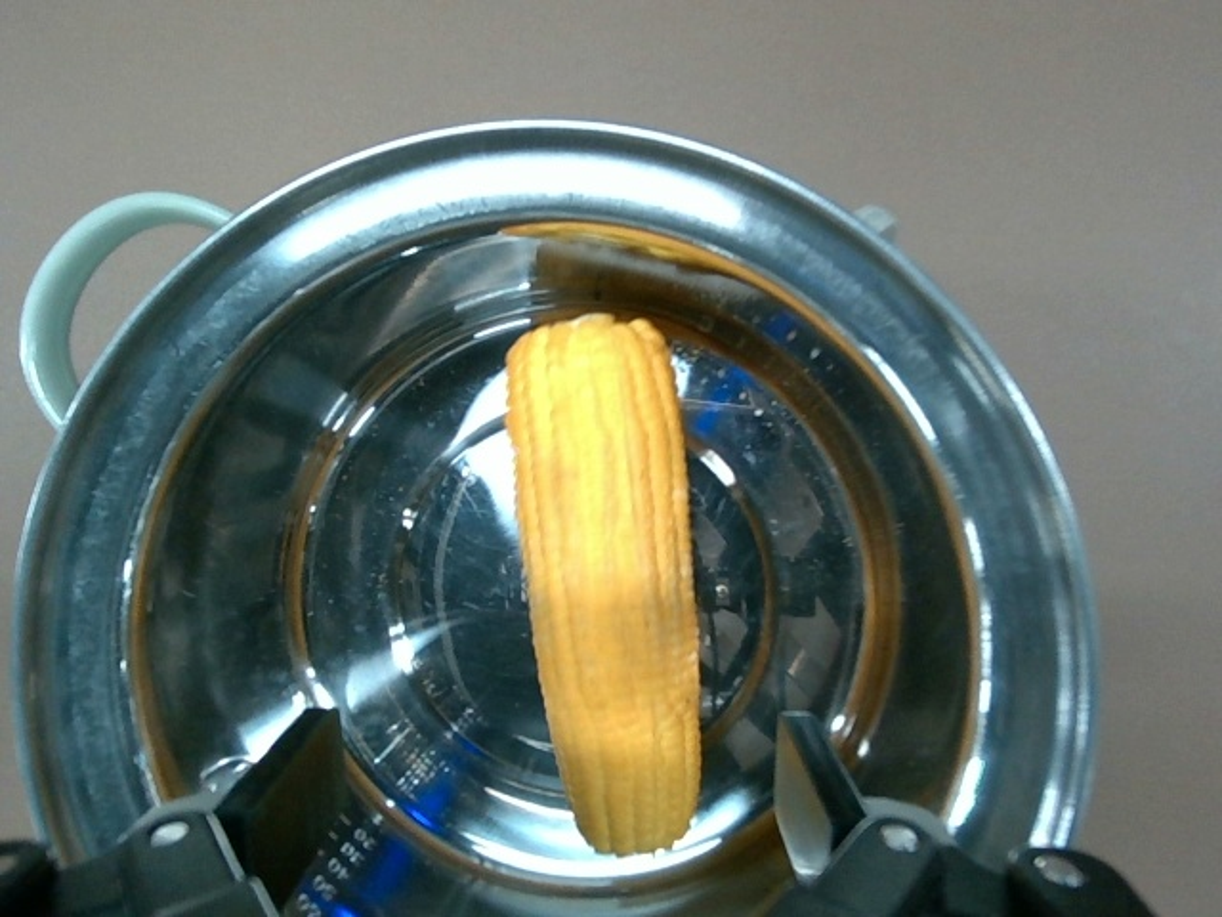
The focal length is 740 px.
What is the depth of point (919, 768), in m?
0.175
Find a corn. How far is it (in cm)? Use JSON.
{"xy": [606, 574], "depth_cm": 18.2}
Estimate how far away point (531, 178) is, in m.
0.162
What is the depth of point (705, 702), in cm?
23.1
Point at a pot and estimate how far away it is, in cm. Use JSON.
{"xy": [993, 574], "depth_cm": 16.0}
